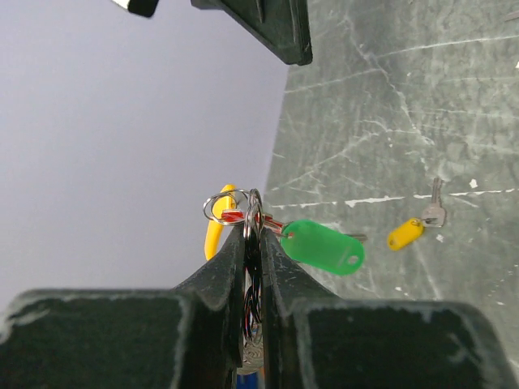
With respect to the yellow-tagged key at 409,231, where is the green-tagged key at 309,242 in depth from the camera: closer or farther? -> closer
With the green-tagged key at 309,242 as reference, answer right or left: where is the yellow-tagged key at 409,231 in the image? -> right
Assess: is the green-tagged key at 309,242 too wide for a finger spread of 10mm? Write 1 for yes and 0 for no. -> 1
Is the yellow-tagged key at 409,231 too wide to fit in a gripper that opens to 40mm? Write 1 for yes and 0 for no. -> 0
